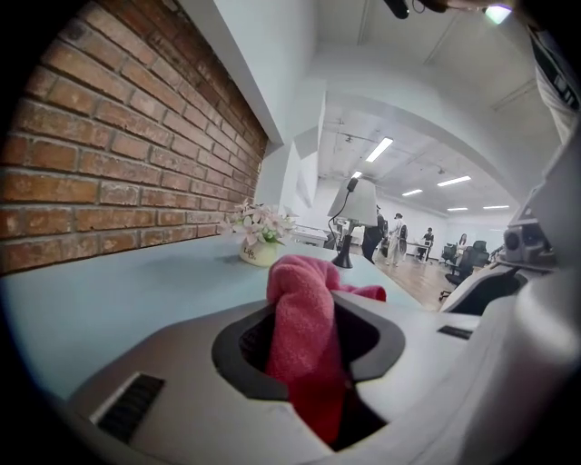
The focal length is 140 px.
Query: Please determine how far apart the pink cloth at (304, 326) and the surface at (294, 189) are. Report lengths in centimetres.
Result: 120.9 cm.
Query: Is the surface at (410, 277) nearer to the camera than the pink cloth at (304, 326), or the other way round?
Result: The pink cloth at (304, 326).
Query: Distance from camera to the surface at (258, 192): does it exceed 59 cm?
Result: Yep.
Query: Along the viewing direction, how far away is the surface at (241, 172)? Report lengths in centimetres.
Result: 69.9 cm.
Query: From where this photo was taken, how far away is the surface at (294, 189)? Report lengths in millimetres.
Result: 1206 mm.
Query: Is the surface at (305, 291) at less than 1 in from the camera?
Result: Nope.
